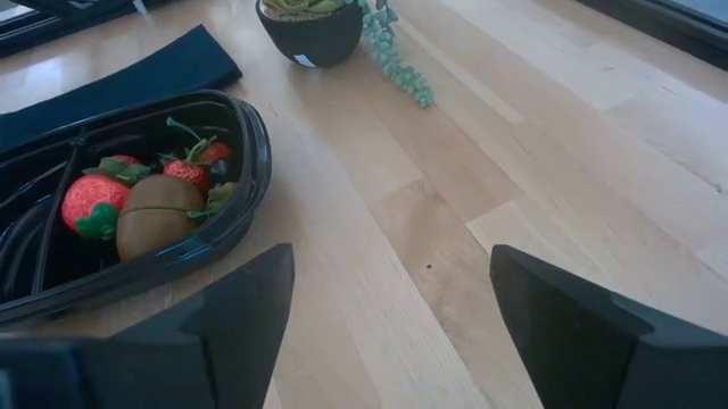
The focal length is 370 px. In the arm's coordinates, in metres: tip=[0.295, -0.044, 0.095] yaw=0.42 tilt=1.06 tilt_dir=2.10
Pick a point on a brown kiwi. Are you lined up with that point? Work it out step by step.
Brown kiwi: at (159, 218)
Where the gripper would land if it went straight down: (421, 370)
Error right in the image ≈ -0.150 m
Error up in the image ≈ 0.083 m
Image right, in the arm's axes = (cos(yaw), sin(yaw)) = (cos(0.42), sin(0.42)) = (0.913, 0.408)
Image up, in the arm's axes = (-sin(yaw), cos(yaw)) = (-0.408, 0.913)
Move = error right * image right + error up * image up = -0.150 * (0.913, 0.408) + 0.083 * (-0.408, 0.913) = (-0.171, 0.015) m
Target = tip + move = (0.295, -0.044) + (-0.171, 0.015) = (0.124, -0.029) m
Distance to move = sqrt((-0.171)^2 + 0.015^2) = 0.172 m
Lined up (within 0.02 m)? 0.172 >= 0.02, so no
